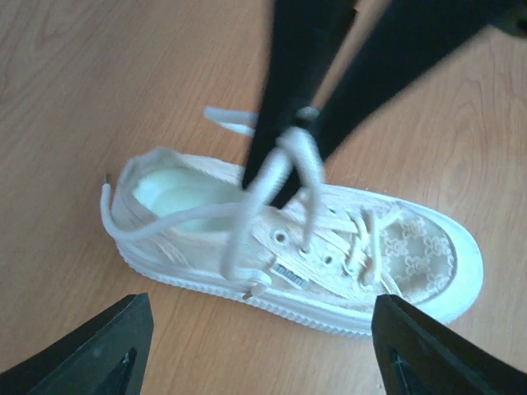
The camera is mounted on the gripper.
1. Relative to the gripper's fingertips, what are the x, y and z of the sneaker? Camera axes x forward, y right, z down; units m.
(0.090, 0.030, 0.001)
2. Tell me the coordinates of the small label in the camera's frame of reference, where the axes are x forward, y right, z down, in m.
(0.182, 0.010, 0.040)
